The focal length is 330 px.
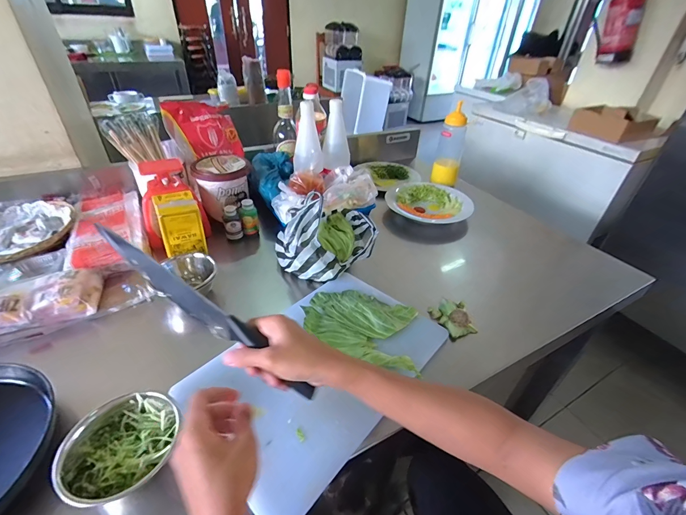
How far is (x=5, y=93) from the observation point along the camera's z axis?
2.131 ft

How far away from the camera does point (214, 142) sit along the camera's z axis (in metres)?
0.81

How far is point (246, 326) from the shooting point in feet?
1.16

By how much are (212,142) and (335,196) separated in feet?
1.14

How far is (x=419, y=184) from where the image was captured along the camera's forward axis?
35.87 inches

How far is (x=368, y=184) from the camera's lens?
2.564 ft

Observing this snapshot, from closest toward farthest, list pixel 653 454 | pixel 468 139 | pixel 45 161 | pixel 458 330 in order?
pixel 653 454 → pixel 458 330 → pixel 45 161 → pixel 468 139

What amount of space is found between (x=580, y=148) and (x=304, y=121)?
1.48 m

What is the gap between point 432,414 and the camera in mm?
330

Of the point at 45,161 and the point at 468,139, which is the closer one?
the point at 45,161

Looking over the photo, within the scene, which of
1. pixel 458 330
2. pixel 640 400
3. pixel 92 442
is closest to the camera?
pixel 92 442

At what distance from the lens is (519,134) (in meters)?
1.90

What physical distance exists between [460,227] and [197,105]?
0.73 m

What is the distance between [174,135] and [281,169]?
0.26 meters

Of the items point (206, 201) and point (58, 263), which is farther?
point (206, 201)

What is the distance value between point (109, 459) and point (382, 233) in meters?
0.65

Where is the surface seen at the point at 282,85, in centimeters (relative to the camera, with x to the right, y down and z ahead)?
(-14.9, -42.2, 80.0)

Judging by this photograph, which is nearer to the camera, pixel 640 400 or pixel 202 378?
pixel 202 378

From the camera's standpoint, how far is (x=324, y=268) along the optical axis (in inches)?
22.75

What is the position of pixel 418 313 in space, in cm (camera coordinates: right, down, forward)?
(12.5, 9.3, 53.9)

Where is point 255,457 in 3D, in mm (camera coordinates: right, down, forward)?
(-76, 175, 284)

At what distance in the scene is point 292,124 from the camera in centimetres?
85.6

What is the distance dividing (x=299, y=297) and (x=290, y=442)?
0.30m
